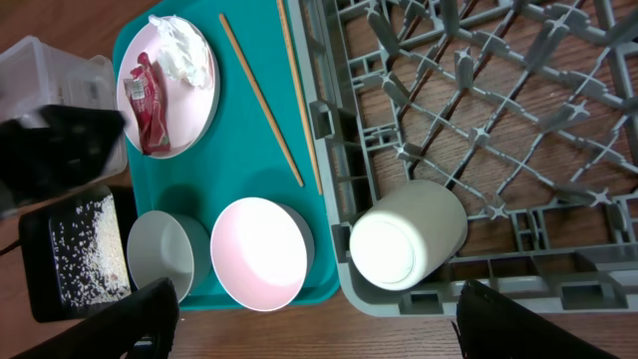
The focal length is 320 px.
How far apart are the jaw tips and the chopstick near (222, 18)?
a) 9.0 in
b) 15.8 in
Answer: b
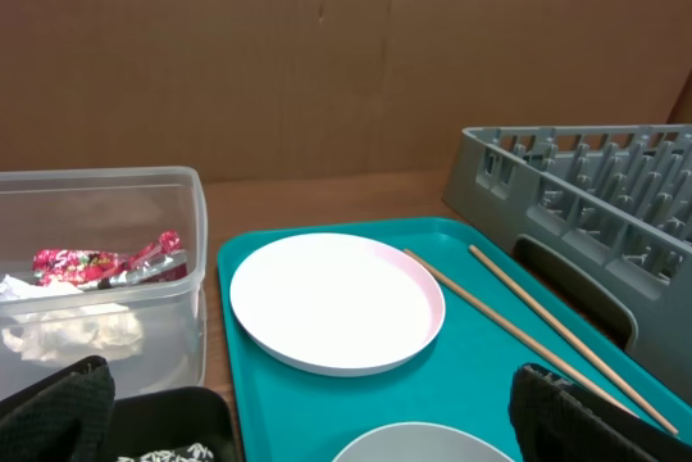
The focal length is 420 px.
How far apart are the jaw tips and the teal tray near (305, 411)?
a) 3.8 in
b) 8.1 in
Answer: b
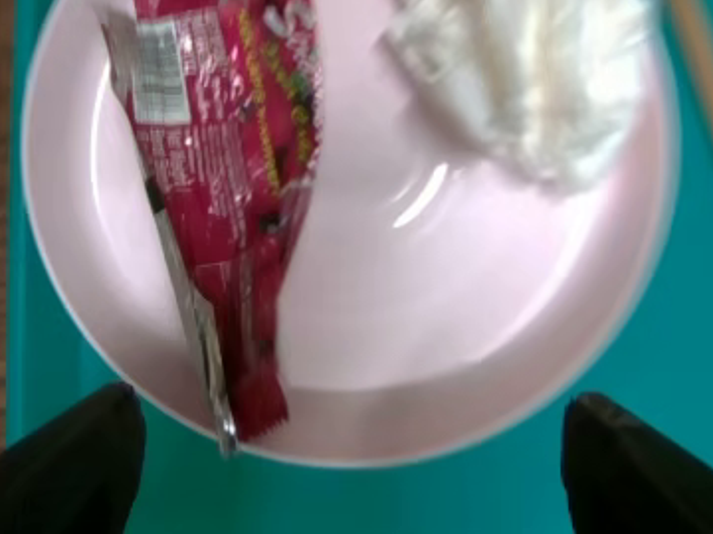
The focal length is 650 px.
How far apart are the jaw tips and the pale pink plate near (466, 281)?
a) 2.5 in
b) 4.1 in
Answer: b
